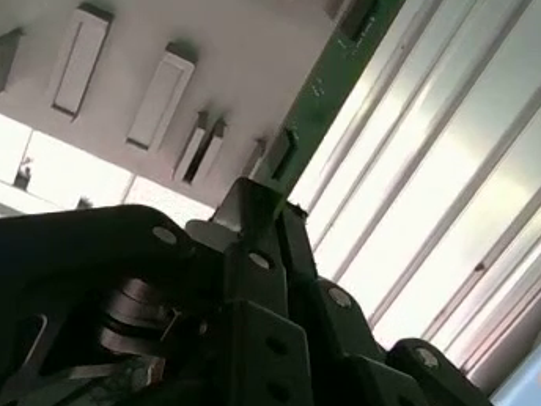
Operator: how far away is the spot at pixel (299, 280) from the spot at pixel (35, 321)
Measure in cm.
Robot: 5.8
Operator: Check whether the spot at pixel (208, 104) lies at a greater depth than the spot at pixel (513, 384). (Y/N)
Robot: N
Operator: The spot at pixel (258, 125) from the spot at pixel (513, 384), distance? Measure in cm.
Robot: 22.9
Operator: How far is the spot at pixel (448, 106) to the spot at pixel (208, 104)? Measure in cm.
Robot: 13.3
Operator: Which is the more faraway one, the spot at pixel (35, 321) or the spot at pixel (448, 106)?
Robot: spot at pixel (448, 106)
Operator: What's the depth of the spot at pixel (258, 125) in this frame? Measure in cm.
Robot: 35.0
